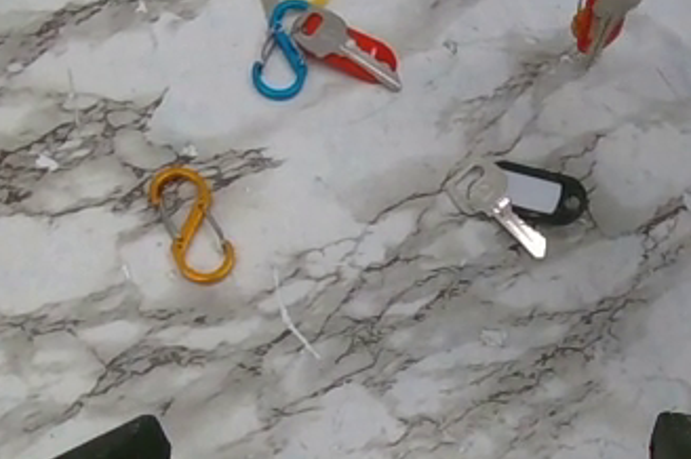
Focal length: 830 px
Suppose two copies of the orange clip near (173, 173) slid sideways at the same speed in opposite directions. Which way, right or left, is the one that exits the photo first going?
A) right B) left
B
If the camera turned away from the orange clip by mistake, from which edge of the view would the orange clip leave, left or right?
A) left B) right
A
